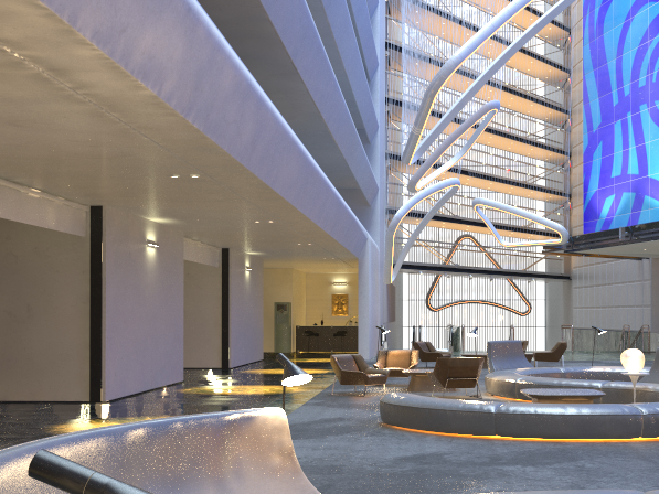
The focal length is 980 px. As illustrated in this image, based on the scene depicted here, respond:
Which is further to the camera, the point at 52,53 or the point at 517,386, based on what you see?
the point at 517,386

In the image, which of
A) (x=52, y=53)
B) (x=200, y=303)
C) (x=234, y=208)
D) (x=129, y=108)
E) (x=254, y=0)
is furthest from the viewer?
(x=200, y=303)

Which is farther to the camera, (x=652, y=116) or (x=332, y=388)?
(x=652, y=116)

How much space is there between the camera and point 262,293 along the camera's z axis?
3313 centimetres

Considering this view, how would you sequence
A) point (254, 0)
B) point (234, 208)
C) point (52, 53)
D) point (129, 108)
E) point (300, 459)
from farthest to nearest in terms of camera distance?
point (234, 208) > point (254, 0) > point (300, 459) > point (129, 108) > point (52, 53)

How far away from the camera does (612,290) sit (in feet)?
170

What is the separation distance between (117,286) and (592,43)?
2954 centimetres

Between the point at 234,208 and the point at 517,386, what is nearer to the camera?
the point at 517,386

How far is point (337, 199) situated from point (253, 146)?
9.44m

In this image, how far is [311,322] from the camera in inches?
1757

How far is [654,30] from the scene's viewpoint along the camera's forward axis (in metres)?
36.6

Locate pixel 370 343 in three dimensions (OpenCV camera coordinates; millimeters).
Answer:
(1410, 3335, 33586)

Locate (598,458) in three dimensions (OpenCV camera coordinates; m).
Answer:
(2.84, 2.23, 10.09)

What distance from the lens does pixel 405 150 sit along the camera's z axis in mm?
28900

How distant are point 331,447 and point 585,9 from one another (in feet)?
116

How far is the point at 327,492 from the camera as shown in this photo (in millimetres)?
8261

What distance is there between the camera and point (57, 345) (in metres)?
17.3

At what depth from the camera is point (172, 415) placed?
589 inches

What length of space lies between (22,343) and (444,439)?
880cm

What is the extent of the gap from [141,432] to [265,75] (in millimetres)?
17463

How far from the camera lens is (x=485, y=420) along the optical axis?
38.5 ft

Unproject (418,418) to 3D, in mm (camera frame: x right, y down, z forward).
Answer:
(1142, 2196, 12372)

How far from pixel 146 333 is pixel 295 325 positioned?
21719mm
